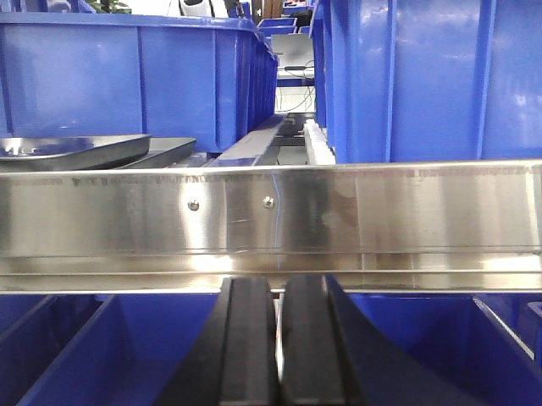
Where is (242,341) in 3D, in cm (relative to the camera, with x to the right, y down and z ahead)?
(-0.6, 3.0, 8.5)

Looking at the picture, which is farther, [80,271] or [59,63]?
[59,63]

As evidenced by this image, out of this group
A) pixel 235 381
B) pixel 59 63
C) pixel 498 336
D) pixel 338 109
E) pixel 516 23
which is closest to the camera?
pixel 235 381

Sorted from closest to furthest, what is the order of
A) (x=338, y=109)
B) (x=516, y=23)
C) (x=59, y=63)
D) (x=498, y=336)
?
(x=516, y=23) < (x=338, y=109) < (x=59, y=63) < (x=498, y=336)

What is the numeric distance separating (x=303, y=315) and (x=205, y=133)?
0.500 metres

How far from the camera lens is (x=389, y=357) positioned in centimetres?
7.4

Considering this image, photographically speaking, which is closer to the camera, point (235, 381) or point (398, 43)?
point (235, 381)

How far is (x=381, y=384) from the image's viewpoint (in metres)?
0.066

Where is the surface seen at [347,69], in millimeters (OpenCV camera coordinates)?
(56, -88, 310)

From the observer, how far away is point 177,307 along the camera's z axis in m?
0.878

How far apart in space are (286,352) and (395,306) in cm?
85.5

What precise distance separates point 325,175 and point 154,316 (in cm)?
68.6

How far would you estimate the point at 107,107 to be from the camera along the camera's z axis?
0.568m

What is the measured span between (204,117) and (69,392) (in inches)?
22.22

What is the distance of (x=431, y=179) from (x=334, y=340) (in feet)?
0.765

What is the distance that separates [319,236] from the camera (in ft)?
1.009

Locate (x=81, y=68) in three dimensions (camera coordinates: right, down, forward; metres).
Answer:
(-0.248, -0.160, 0.555)

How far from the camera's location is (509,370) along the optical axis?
0.732 m

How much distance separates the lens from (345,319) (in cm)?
8.8

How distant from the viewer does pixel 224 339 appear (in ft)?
0.280

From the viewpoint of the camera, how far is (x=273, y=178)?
29.6 cm

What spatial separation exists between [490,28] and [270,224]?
203mm

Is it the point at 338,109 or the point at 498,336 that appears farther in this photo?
the point at 498,336
